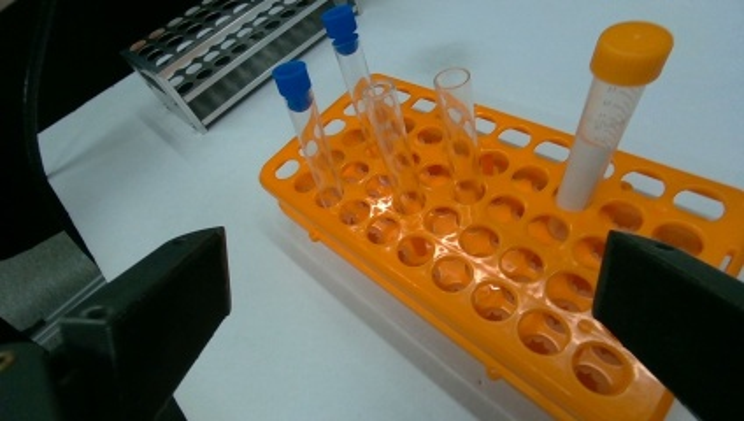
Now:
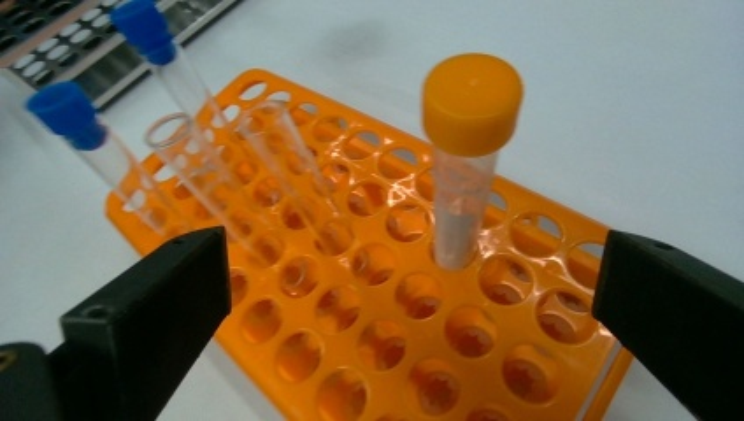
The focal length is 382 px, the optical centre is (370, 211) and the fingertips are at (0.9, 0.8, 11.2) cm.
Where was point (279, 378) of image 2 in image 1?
[436, 291]
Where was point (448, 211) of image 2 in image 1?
[591, 145]
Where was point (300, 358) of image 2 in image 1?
[452, 277]
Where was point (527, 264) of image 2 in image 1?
[638, 205]
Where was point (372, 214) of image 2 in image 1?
[498, 175]
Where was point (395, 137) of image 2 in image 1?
[508, 120]
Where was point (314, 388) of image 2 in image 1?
[468, 296]
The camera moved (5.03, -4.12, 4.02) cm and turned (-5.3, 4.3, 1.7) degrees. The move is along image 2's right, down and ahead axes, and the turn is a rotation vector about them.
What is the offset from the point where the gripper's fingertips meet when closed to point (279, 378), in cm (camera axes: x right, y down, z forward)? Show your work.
Match in image 1: (436, 291)
Lens distortion: small
Corrected for the turn = (436, 291) rotated by (5.3, -4.3, -1.7) degrees = (408, 253)
Disparity in x = 408 − 279 = 129 px
Pixels from centre = 408 − 370 = 38 px
Depth = (focal length × move right − pixels from centre × move ahead) ÷ disparity = (382 × 5.03 − 38 × 4.02) ÷ 129 = (1921.46 − 152.76) ÷ 129 = 1768.7 ÷ 129 = 13.7 cm
Right of the camera = (x − centre x) × depth ÷ focal length = (279 − 370) × 13.7 ÷ 382 = -3.3 cm
Down from the camera = (y − centre y) × depth ÷ focal length = (378 − 211) × 13.7 ÷ 382 = 6.0 cm
Offset = (right, down, depth) − fingertips = (-3.3, 6.0, 13.7) − (0.9, 0.8, 11.2) = (-4.2, 5.2, 2.5) cm
Is that point where the fingertips would close? no
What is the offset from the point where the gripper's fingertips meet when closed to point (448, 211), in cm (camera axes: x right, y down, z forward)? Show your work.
Match in image 1: (591, 145)
Lens distortion: small
Corrected for the turn = (591, 145) rotated by (5.3, -4.3, -1.7) degrees = (556, 105)
Disparity in x = 556 − 448 = 108 px
Pixels from centre = 556 − 370 = 186 px
Depth = (focal length × move right − pixels from centre × move ahead) ÷ disparity = (382 × 5.03 − 186 × 4.02) ÷ 108 = (1921.46 − 747.72) ÷ 108 = 1173.74 ÷ 108 = 10.9 cm
Right of the camera = (x − centre x) × depth ÷ focal length = (448 − 370) × 10.9 ÷ 382 = 2.2 cm
Down from the camera = (y − centre y) × depth ÷ focal length = (211 − 211) × 10.9 ÷ 382 = 0.0 cm
Offset = (right, down, depth) − fingertips = (2.2, 0.0, 10.9) − (0.9, 0.8, 11.2) = (1.3, -0.8, -0.3) cm
Is that point where the fingertips would close? yes
